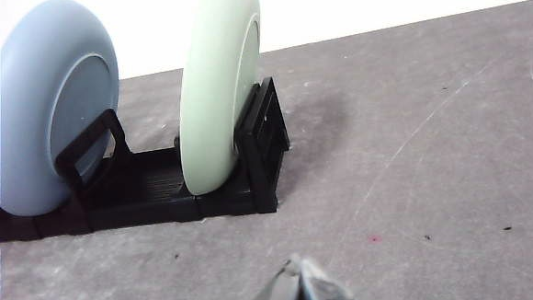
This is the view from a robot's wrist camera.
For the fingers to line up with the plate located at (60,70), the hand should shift 19 cm to the left.
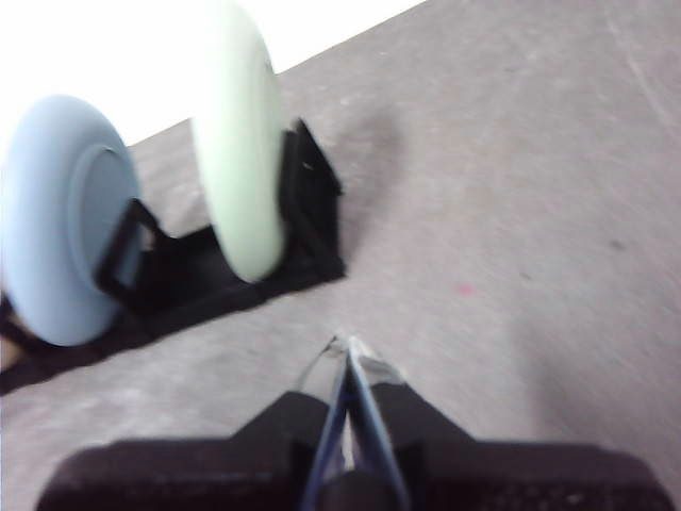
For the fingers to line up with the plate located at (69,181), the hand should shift 19 cm to the left.
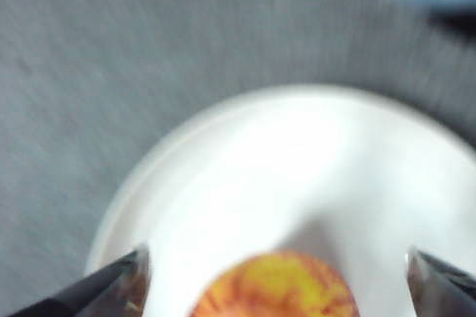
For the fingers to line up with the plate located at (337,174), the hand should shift 3 cm to the right.
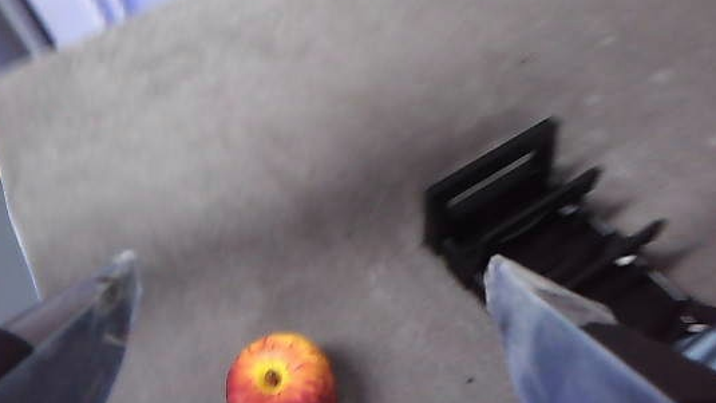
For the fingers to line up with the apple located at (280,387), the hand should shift 2 cm to the left.
